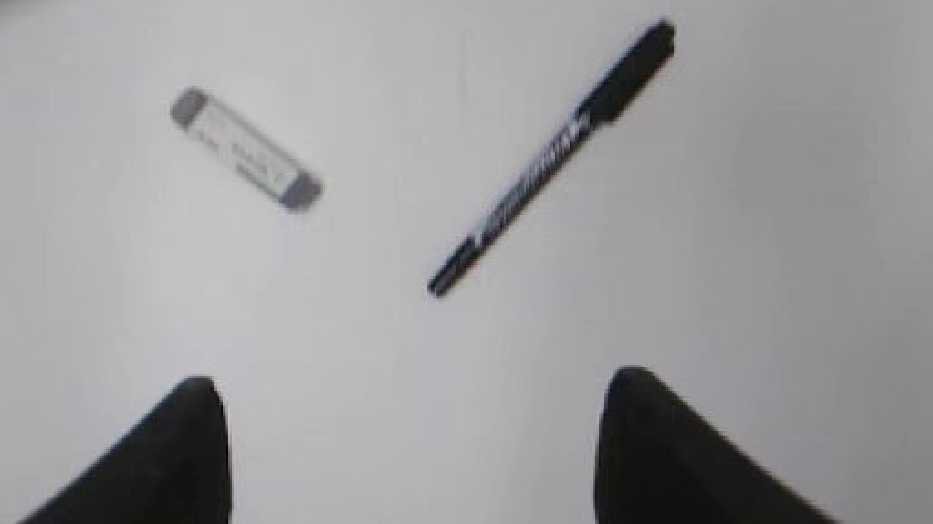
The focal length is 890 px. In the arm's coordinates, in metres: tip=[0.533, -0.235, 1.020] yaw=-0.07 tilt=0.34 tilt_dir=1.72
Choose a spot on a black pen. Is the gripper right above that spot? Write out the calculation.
Black pen: at (650, 52)
Spot straight below the gripper: (449, 264)
Gap right in the image ≈ 0.074 m
Gap up in the image ≈ 0.080 m
Image right, in the arm's axes = (cos(yaw), sin(yaw)) = (cos(-0.07), sin(-0.07)) = (0.998, -0.070)
Image up, in the arm's axes = (-sin(yaw), cos(yaw)) = (0.070, 0.998)
Move = gap right * image right + gap up * image up = 0.074 * (0.998, -0.070) + 0.080 * (0.070, 0.998) = (0.079, 0.075) m
Target = tip + move = (0.533, -0.235) + (0.079, 0.075) = (0.612, -0.160) m
Length of the move = sqrt(0.079^2 + 0.075^2) = 0.109 m
Lined up (within 0.02 m)? 0.109 >= 0.02, so no
